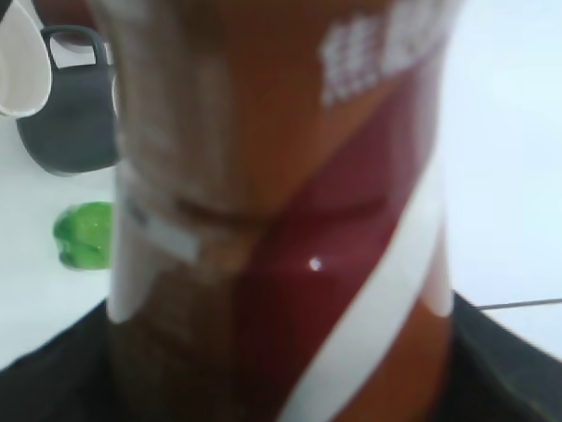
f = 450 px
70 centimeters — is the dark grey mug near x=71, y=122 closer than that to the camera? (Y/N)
Y

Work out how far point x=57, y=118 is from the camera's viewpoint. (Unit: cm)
35.2 centimeters

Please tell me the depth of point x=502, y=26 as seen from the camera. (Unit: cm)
49.2 centimeters

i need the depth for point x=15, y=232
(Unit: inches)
13.6 inches

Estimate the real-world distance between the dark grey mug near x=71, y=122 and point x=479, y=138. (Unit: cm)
41.5 centimeters

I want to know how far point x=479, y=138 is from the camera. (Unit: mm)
510 millimeters

